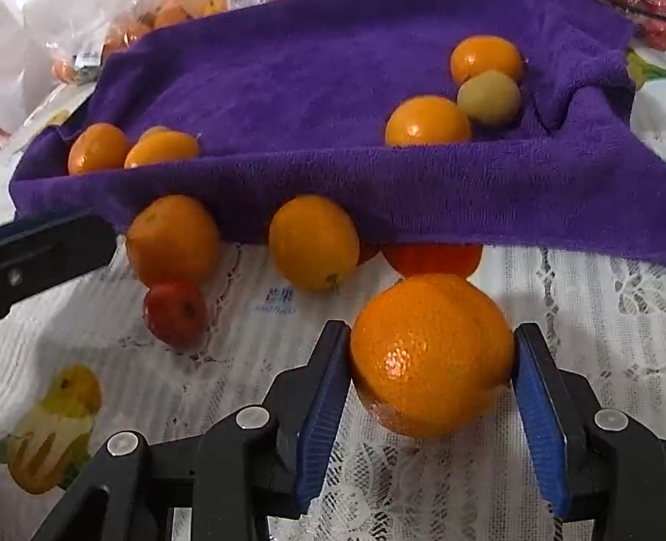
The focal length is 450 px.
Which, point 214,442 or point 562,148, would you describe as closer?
point 214,442

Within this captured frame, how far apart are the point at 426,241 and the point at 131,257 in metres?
0.118

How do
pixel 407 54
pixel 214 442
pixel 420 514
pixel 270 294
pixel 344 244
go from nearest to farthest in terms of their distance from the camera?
pixel 214 442, pixel 420 514, pixel 344 244, pixel 270 294, pixel 407 54

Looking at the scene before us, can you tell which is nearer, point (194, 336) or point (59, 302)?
point (194, 336)

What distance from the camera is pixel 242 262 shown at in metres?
0.186

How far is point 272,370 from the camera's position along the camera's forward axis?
0.150 meters

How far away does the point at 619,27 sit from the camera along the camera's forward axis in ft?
0.658

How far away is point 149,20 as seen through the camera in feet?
1.359

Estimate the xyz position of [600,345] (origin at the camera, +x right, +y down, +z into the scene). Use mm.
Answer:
(81, 26, 120)

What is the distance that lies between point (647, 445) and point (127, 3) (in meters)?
0.435

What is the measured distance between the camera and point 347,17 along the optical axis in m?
0.289

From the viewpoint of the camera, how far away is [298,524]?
4.54 inches

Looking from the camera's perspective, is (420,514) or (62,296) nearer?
(420,514)

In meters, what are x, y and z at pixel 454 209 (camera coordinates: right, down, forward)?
(0.041, -0.021, 0.148)

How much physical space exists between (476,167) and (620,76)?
0.244ft

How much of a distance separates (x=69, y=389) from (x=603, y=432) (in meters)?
0.196

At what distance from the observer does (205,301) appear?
0.585ft

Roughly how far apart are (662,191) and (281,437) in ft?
0.450

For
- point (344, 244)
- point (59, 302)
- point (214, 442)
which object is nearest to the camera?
point (214, 442)

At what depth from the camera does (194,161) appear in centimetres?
17.4

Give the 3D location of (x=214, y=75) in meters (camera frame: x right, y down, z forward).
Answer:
(-0.096, -0.143, 0.310)

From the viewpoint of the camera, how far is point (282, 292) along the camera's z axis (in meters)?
0.171

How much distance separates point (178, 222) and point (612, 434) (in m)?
0.157
